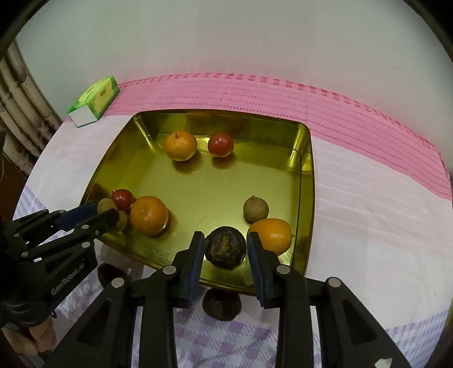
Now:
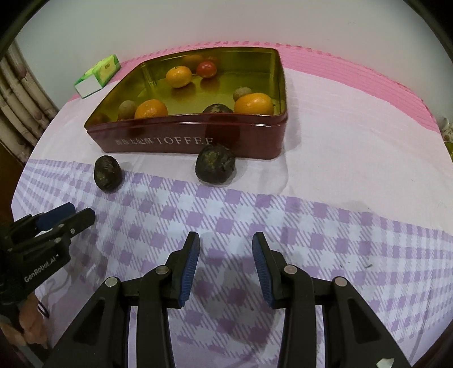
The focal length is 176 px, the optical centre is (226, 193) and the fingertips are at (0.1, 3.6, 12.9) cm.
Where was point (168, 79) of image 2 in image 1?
[168, 149]
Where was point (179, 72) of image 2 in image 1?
[182, 141]
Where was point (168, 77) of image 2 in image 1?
[168, 146]
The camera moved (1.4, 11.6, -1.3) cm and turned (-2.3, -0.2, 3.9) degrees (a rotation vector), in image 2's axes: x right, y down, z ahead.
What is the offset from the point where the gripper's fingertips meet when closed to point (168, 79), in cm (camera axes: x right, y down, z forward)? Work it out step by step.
Same point in image 1: (168, 149)
Lens distortion: too large to triangulate
Depth by eye: about 21.5 cm
Right of the camera: about -8.8 cm
Down from the camera: about -17.4 cm
Offset = (right, down, depth) - fingertips = (-8.8, -17.4, 21.5) - (0.1, 3.6, 12.9) = (-8.9, -21.0, 8.6) cm
Between the fingers? no
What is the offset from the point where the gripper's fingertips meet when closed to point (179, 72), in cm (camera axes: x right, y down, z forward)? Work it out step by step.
Same point in image 1: (182, 141)
Lens distortion: too large to triangulate
Depth by eye: about 20.8 cm
Right of the camera: about -6.9 cm
Down from the camera: about -18.1 cm
Offset = (right, down, depth) - fingertips = (-6.9, -18.1, 20.8) - (0.1, 3.6, 12.9) = (-7.0, -21.7, 7.9) cm
Between the fingers? no
